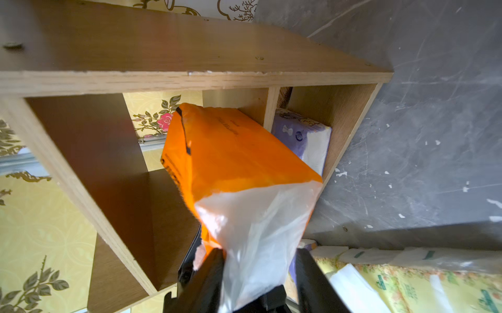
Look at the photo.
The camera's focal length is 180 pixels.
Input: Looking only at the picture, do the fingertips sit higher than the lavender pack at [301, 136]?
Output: no
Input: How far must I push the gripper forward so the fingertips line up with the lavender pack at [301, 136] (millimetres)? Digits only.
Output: 189
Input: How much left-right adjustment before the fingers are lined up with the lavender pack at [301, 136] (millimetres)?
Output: 66 to the right
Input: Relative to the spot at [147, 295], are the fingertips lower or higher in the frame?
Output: higher
